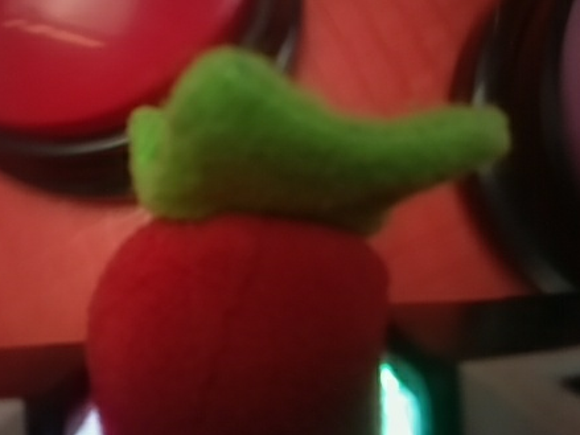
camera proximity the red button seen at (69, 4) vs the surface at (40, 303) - the red button seen at (69, 4)
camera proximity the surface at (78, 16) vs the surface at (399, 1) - the surface at (78, 16)
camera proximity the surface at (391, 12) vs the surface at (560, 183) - the surface at (560, 183)
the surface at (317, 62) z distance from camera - 109 mm
